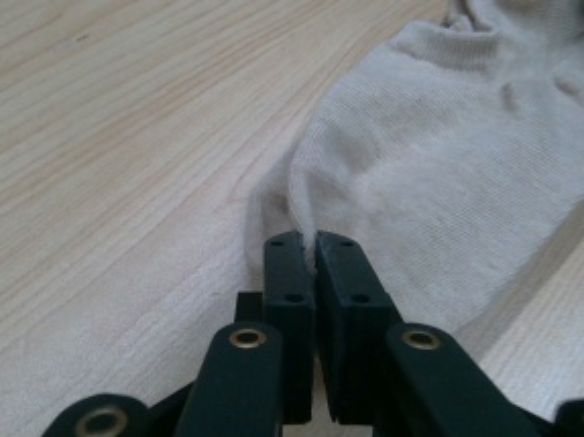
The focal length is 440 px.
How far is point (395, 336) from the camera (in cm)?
7.2
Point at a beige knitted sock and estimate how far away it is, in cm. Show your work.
Position in the image: (466, 135)
Opposite edges: (352, 69), (554, 231)
Apparent size = √((554 - 352)² + (231 - 69)²) = 259 px
Actual size ≈ 8.0 cm
Depth = focal length · actual size / apparent size = 440 · 8.0 / 259 = 13.6 cm
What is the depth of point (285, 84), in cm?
17.7
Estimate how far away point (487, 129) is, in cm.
15.0
